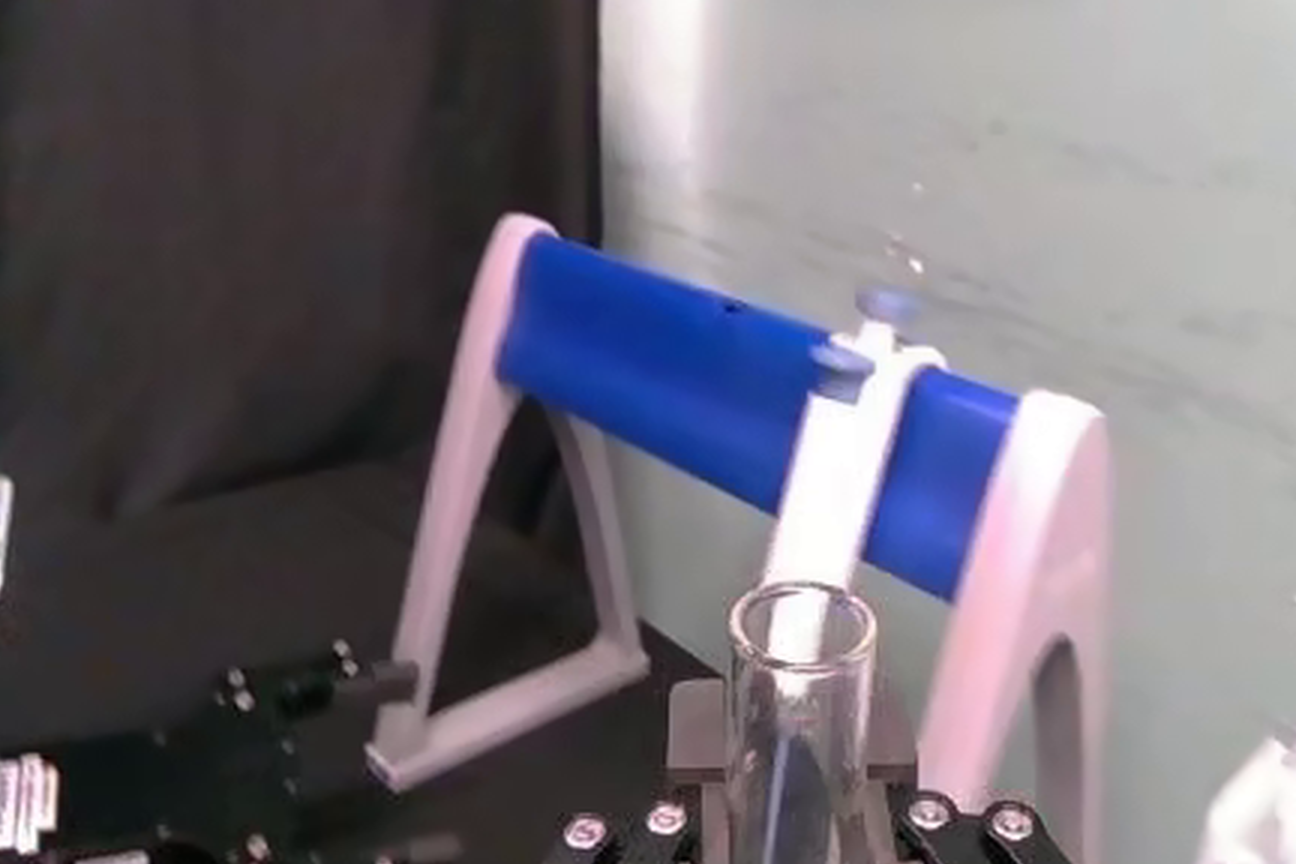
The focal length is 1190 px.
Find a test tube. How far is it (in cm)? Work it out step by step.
Pixel: (796, 709)
Edge pixels: (727, 768), (865, 771)
Apparent span = √((865 − 727)² + (771 − 768)²) = 138 px
Actual span ≈ 1.6 cm
Depth = focal length × actual span / apparent span = 1190 × 1.6 / 138 = 13.8 cm
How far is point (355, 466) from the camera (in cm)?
89.6
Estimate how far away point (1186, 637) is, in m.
0.791
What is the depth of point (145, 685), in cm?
64.0
